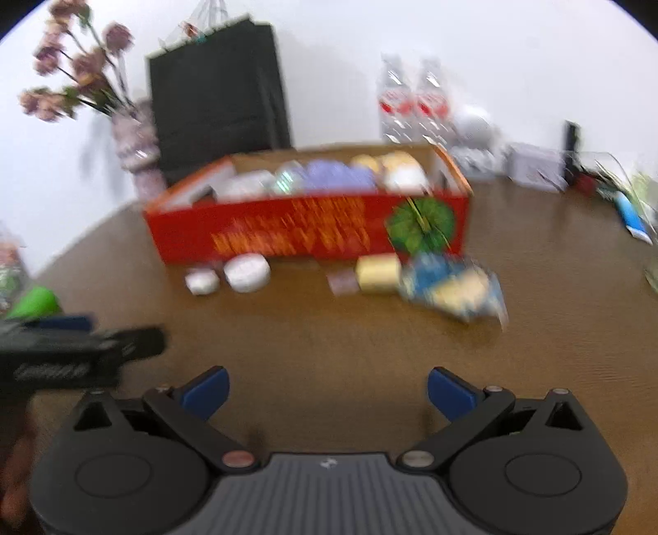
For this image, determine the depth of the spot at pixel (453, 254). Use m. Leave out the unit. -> 0.249
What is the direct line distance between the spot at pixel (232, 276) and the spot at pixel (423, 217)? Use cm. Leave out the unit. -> 17.2
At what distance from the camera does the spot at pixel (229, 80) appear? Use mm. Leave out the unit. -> 398
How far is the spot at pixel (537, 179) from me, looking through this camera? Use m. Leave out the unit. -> 0.429
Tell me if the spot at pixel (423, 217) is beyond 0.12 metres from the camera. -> yes
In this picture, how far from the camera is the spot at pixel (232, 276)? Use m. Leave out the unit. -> 0.264
